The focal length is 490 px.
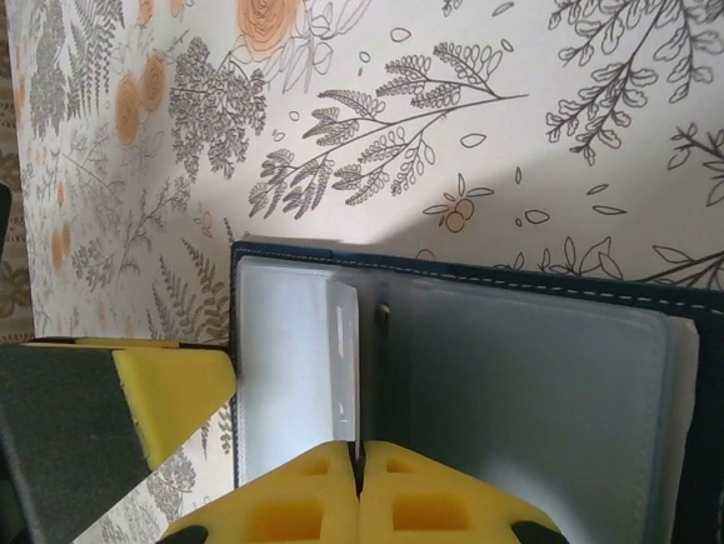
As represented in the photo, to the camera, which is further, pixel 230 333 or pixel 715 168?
pixel 230 333

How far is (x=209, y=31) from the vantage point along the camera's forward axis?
19.9cm

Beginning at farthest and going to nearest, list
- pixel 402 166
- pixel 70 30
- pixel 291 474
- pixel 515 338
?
1. pixel 70 30
2. pixel 402 166
3. pixel 515 338
4. pixel 291 474

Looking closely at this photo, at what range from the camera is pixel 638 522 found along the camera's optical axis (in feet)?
0.280

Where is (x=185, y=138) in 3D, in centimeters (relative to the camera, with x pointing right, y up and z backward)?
(-8.0, 6.1, -22.0)

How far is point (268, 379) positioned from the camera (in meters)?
0.167

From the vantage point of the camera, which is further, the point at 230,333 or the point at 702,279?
the point at 230,333

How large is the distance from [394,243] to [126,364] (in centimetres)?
8.3

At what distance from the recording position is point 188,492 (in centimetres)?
24.1

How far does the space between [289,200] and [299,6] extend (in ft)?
0.200

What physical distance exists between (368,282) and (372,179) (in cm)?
2.8

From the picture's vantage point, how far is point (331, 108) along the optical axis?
0.146 metres

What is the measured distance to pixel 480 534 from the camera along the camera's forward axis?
6.0 cm

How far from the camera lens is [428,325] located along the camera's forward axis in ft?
0.385

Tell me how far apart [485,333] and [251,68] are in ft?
0.430

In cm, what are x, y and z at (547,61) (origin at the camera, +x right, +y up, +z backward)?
(3.7, 4.2, -9.8)

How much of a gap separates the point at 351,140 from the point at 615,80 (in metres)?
0.071

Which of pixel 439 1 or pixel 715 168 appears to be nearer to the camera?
pixel 715 168

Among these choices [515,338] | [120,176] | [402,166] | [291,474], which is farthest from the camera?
[120,176]

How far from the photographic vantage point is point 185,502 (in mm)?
246

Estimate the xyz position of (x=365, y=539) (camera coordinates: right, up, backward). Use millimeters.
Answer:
(0, -33, -60)

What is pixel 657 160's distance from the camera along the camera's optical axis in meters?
0.085

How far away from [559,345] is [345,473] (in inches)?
1.86
